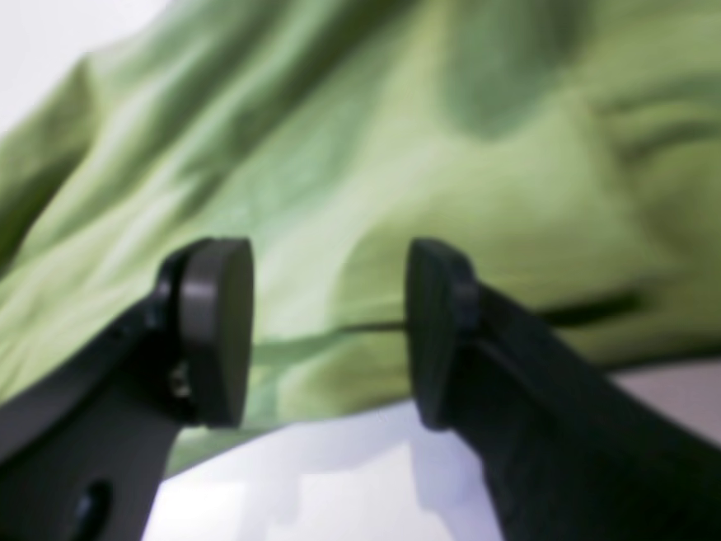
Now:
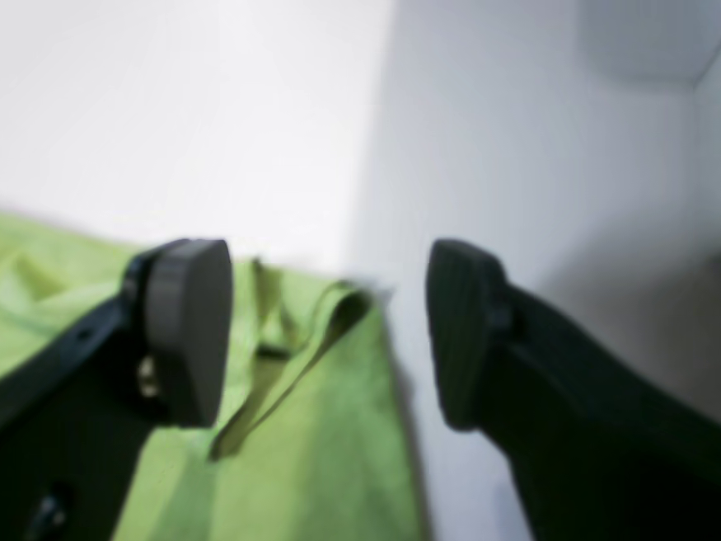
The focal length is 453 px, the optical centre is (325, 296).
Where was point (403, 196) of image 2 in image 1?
out of view
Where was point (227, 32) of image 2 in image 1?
out of view
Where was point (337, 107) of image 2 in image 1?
out of view
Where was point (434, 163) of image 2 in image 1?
out of view
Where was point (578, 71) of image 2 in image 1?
out of view
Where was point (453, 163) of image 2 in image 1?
out of view
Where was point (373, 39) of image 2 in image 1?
out of view
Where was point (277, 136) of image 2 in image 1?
out of view
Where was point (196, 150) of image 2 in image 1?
out of view
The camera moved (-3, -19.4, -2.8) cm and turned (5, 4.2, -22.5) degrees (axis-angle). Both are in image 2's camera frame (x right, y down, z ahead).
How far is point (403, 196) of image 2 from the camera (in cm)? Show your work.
Same point in image 1: out of view, so can't triangulate
Depth ≈ 26.9 cm
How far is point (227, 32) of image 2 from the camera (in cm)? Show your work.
Same point in image 1: out of view, so can't triangulate
Depth ≈ 33.0 cm
